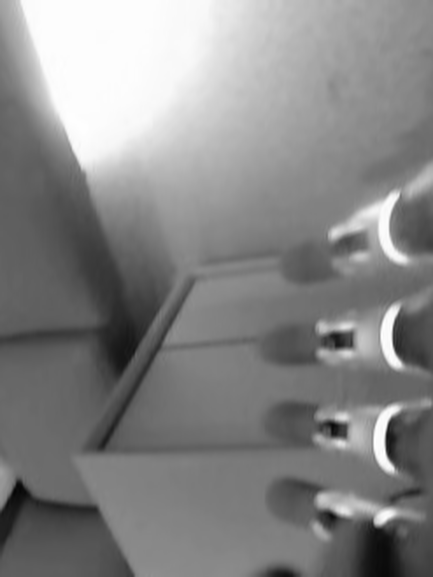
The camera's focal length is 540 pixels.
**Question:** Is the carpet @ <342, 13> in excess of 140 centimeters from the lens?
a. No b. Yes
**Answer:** a.

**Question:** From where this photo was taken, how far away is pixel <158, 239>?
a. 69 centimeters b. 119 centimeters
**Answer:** a.

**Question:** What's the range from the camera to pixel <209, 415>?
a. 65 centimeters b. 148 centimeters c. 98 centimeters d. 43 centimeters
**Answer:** d.

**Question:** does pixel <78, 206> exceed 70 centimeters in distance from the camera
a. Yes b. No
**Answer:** b.

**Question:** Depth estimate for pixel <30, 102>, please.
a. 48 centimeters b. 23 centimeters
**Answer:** a.

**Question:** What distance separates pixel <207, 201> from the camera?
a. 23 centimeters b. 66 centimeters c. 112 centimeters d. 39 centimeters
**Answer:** b.

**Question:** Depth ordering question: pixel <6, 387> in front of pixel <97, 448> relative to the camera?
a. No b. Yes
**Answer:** a.

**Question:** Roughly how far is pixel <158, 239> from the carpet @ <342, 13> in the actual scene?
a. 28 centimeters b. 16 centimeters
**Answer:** a.

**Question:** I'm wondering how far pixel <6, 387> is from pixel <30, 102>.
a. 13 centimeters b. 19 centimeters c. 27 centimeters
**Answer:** c.

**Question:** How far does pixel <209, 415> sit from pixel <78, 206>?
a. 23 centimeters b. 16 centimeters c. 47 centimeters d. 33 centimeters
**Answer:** a.

